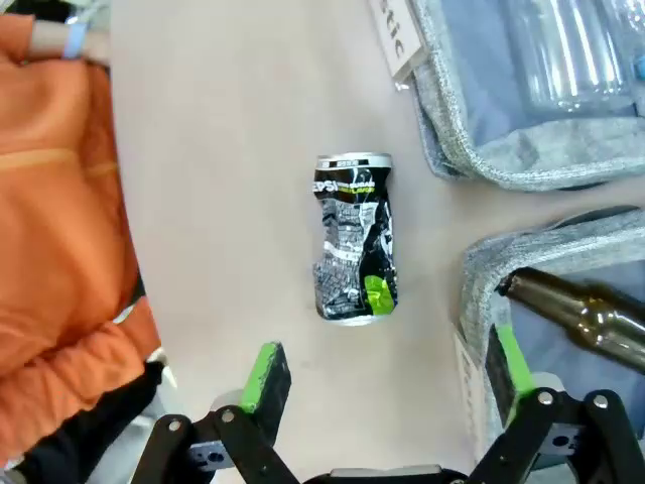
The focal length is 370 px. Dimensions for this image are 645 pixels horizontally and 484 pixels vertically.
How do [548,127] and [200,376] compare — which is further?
[200,376]

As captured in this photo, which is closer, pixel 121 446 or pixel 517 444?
pixel 517 444

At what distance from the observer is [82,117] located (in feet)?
1.059

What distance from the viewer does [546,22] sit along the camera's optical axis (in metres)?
0.216

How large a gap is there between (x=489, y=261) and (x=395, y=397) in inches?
6.56

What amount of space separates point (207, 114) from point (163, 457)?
306mm

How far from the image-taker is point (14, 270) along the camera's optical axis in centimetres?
26.6

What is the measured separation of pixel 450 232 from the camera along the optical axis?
27.7cm

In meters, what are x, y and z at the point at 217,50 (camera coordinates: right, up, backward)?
(-0.100, 0.186, -0.303)

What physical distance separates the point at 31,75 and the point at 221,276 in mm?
317

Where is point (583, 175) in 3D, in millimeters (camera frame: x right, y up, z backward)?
(141, 39, -159)

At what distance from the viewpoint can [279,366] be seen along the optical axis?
12.9 centimetres

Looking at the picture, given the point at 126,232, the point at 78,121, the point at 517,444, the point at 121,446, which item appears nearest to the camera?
the point at 517,444

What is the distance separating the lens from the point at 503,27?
0.229 metres

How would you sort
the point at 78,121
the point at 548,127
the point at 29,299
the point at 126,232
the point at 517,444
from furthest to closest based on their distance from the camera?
the point at 126,232 → the point at 78,121 → the point at 29,299 → the point at 548,127 → the point at 517,444

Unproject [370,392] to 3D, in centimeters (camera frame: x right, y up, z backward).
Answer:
(4.5, -13.5, -32.1)

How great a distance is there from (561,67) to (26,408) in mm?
599

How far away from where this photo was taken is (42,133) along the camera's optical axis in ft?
0.914

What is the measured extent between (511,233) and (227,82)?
0.278m

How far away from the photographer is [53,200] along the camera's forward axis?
0.305 meters

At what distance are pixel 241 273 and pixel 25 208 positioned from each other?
234 millimetres

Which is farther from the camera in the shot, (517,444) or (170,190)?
(170,190)

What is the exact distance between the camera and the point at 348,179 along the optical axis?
23.9cm
